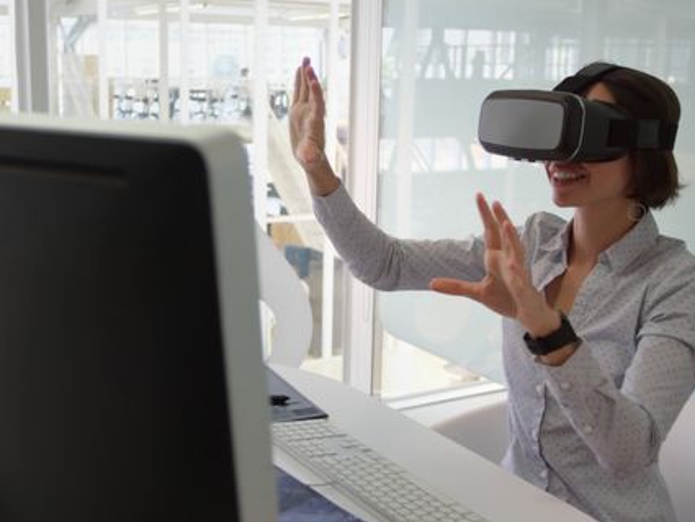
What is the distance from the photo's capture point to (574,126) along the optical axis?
1.59 metres

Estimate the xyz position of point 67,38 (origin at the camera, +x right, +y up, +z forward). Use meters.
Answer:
(-0.89, 0.70, 3.19)

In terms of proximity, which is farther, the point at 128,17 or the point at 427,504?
the point at 128,17

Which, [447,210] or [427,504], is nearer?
[427,504]

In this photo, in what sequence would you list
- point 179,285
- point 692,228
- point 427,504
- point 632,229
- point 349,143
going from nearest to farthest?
point 179,285 < point 427,504 < point 632,229 < point 692,228 < point 349,143

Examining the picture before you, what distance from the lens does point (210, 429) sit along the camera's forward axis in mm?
610

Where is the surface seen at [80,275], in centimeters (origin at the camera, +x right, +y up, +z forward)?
(-17, -1, 64)

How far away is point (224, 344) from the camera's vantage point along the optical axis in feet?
1.94

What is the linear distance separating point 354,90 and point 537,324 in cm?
236

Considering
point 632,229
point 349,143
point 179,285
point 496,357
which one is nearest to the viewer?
point 179,285

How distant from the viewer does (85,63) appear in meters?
3.28

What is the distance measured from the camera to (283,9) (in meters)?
3.70

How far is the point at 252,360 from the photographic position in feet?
2.00

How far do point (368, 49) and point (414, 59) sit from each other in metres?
0.28

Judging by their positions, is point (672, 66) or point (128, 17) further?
point (128, 17)

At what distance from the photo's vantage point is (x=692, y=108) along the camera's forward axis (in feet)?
7.51

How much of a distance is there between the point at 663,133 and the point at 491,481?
25.2 inches

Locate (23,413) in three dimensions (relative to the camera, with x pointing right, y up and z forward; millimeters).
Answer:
(-226, -106, 702)

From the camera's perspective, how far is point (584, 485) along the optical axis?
168 cm

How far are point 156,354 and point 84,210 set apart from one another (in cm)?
10

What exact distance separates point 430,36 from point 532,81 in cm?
57

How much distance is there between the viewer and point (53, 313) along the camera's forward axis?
662mm

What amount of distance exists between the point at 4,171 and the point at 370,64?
2.96 metres
